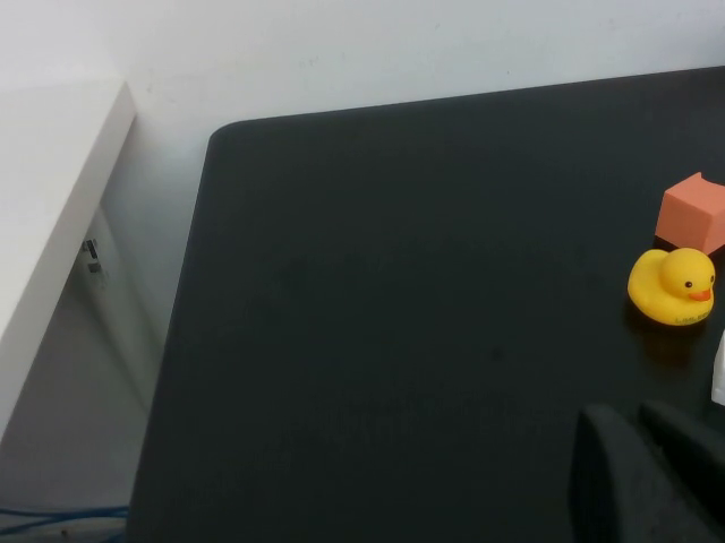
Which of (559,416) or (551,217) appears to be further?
(551,217)

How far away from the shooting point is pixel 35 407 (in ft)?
2.522

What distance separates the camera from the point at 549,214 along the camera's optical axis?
51.1cm

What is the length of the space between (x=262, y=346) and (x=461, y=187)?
0.714 feet

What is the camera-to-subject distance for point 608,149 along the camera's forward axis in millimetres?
572

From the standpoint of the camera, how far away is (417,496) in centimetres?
34.2

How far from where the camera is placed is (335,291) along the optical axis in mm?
464

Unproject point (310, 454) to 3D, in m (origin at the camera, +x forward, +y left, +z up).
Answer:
(0.366, 0.029, -0.094)

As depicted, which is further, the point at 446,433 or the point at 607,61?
the point at 607,61

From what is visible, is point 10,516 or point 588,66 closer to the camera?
point 588,66

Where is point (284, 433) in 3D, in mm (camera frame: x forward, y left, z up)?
(377, 44, -85)

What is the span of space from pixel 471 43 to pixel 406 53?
0.061 metres

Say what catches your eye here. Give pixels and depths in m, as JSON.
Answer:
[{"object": "little yellow duck", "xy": [674, 286], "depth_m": 0.406}, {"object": "orange block", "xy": [692, 214], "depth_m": 0.451}]

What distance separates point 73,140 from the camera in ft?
1.834

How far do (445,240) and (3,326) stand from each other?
11.35 inches

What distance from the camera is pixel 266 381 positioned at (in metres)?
0.407

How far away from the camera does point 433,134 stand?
61.8 cm

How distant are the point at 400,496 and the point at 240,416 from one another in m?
0.103
